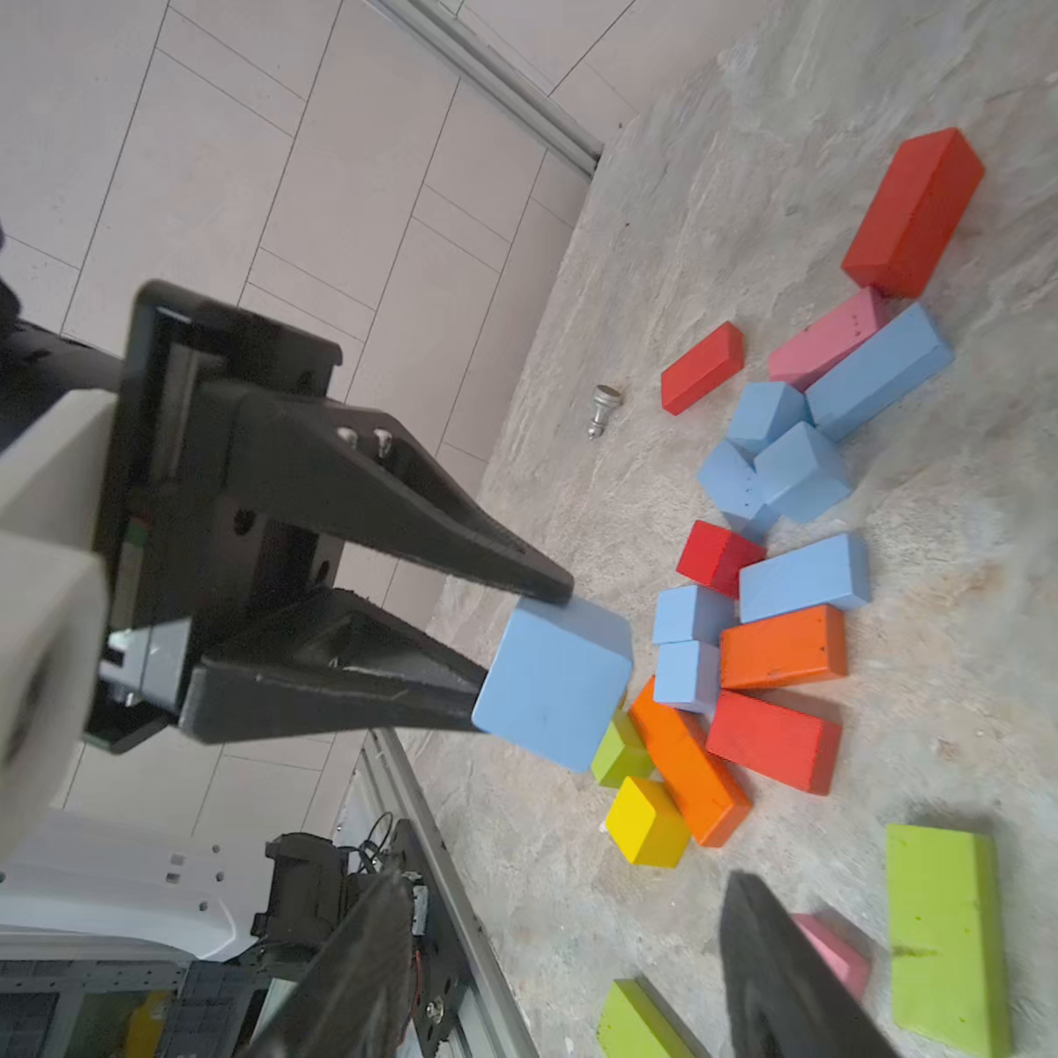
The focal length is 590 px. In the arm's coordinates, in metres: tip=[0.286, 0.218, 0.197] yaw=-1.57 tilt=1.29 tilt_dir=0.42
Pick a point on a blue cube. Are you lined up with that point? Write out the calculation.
Blue cube: pixel (799, 468)
Going straight down, the gripper lands at: (1053, 955)
Gap right in the picture ≈ -0.022 m
Gap up in the picture ≈ 0.186 m
Picture right, in the arm's axes = (cos(yaw), sin(yaw)) = (cos(-1.57), sin(-1.57)) = (0.001, -1.000)
Picture up, in the arm's axes = (-sin(yaw), cos(yaw)) = (1.000, 0.001)
Move = gap right × picture right + gap up × picture up = -0.022 × (0.001, -1.000) + 0.186 × (1.000, 0.001) = (0.186, 0.022) m
Goal = tip + move = (0.286, 0.218) + (0.186, 0.022) = (0.472, 0.240) m
Distance to move = √(0.186² + 0.022²) = 0.187 m
Lined up (within 0.02 m)? 0.187 ≥ 0.02, so no
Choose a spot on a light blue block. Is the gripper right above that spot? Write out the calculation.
Light blue block: pixel (558, 677)
Going straight down, the gripper lands at: (1053, 955)
Gap right in the picture ≈ -0.018 m
Gap up in the picture ≈ 0.045 m
Picture right, in the arm's axes = (cos(yaw), sin(yaw)) = (cos(-1.57), sin(-1.57)) = (0.001, -1.000)
Picture up, in the arm's axes = (-sin(yaw), cos(yaw)) = (1.000, 0.001)
Move = gap right × picture right + gap up × picture up = -0.018 × (0.001, -1.000) + 0.045 × (1.000, 0.001) = (0.045, 0.018) m
Goal = tip + move = (0.286, 0.218) + (0.045, 0.018) = (0.331, 0.236) m
Distance to move = √(0.045² + 0.018²) = 0.048 m
Lined up (within 0.02 m)? 0.048 ≥ 0.02, so no
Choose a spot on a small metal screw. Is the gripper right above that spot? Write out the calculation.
Small metal screw: pixel (605, 398)
Going straight down, the gripper lands at: (1053, 955)
Gap right in the picture ≈ -0.169 m
Gap up in the picture ≈ 0.371 m
Picture right, in the arm's axes = (cos(yaw), sin(yaw)) = (cos(-1.57), sin(-1.57)) = (0.001, -1.000)
Picture up, in the arm's axes = (-sin(yaw), cos(yaw)) = (1.000, 0.001)
Move = gap right × picture right + gap up × picture up = -0.169 × (0.001, -1.000) + 0.371 × (1.000, 0.001) = (0.371, 0.169) m
Goal = tip + move = (0.286, 0.218) + (0.371, 0.169) = (0.657, 0.387) m
Distance to move = √(0.371² + 0.169²) = 0.408 m
Lined up (within 0.02 m)? 0.408 ≥ 0.02, so no
